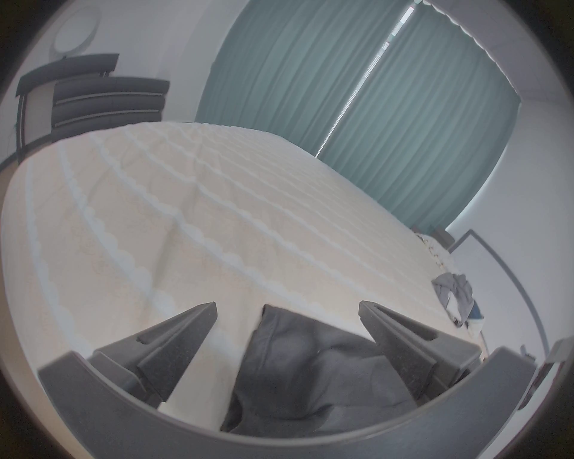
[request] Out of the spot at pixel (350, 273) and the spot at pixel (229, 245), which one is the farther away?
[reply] The spot at pixel (350, 273)
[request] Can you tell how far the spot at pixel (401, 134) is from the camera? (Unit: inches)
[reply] Approximately 43.3 in
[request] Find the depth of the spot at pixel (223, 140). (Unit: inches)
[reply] Approximately 17.3 in
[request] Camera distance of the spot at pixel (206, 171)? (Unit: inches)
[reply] Approximately 10.5 in
